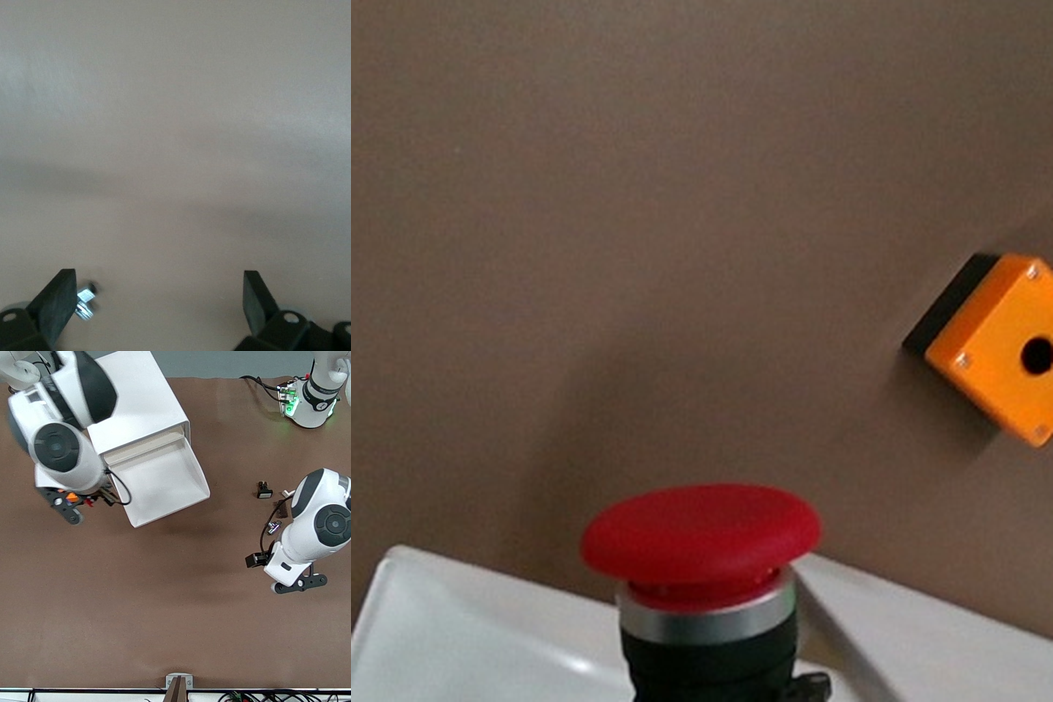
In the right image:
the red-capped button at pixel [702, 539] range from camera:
12.8 centimetres
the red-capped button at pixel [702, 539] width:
3.7 centimetres
